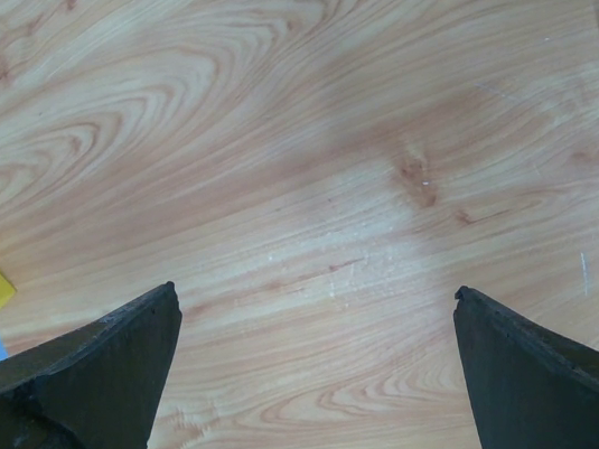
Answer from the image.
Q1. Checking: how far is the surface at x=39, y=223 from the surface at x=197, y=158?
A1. 4.9 inches

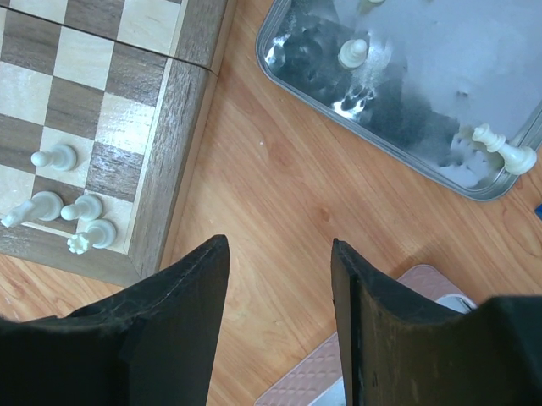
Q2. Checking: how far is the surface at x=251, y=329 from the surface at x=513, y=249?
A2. 7.6 inches

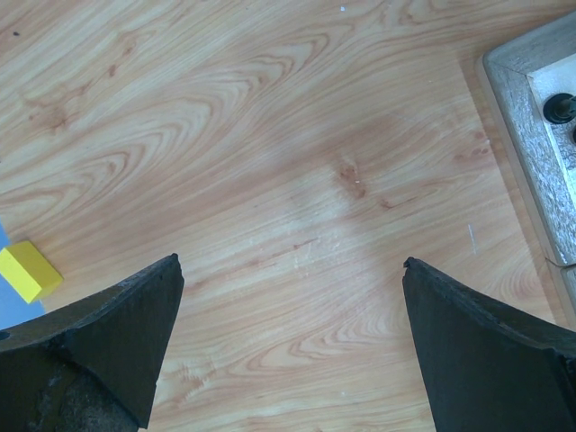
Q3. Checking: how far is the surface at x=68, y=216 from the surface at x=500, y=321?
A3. 14.2 inches

